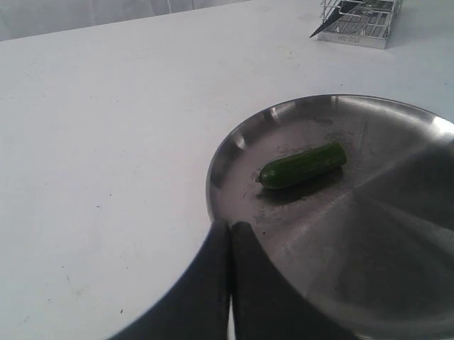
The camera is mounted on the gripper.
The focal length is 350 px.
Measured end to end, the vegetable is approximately 0.086 m.
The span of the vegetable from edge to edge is 0.026 m.
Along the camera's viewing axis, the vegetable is 0.306 m out.
